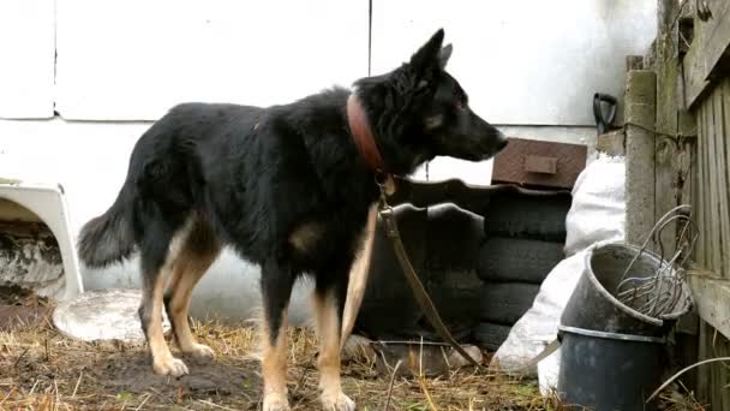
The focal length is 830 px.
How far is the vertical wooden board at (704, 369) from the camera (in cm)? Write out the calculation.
Endpoints: (706, 323), (703, 402)
Physical span ≈ 33.6 cm
Span in pixels = √((706 − 703)² + (402 − 323)²) = 79 px
Depth = focal length × physical span / span in pixels = 830 × 33.6 / 79 = 353.0 cm
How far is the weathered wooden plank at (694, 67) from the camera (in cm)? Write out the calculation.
Endpoints: (694, 25), (697, 99)
Physical span ≈ 30.4 cm
Span in pixels = √((697 − 694)² + (99 − 25)²) = 74 px
Depth = focal length × physical span / span in pixels = 830 × 30.4 / 74 = 341.0 cm
